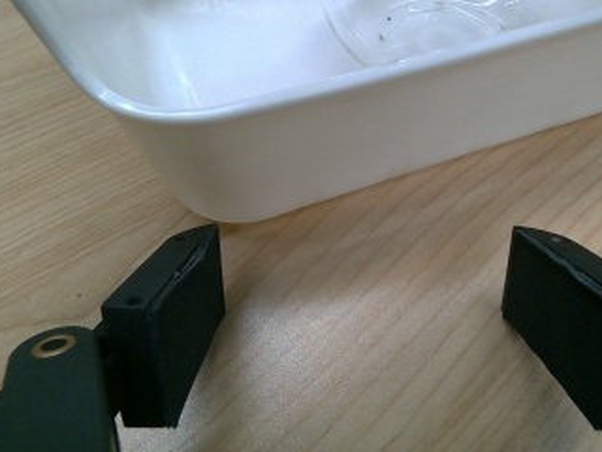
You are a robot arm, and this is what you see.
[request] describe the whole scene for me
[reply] A wrist-camera view shows two black gripper fingers, one on each side, over a light wood-grain surface. A white tray with rounded corners sits beyond them, with a clear, transparent item inside it. Nothing is held between the fingers.
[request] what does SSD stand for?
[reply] Solid-state drive
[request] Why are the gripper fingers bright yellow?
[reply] They aren't yellow, the gripper fingers are black.
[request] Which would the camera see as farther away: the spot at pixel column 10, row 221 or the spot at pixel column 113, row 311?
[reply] The spot at pixel column 10, row 221.
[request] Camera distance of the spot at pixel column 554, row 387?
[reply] 93 millimetres.
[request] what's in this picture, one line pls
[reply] An open black gripper over a wood-grain surface, facing a white tray with something clear inside.
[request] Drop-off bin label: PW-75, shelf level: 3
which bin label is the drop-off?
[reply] PW-75
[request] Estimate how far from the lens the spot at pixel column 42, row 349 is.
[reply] 63 millimetres.
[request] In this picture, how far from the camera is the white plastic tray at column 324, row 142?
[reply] 85 millimetres.
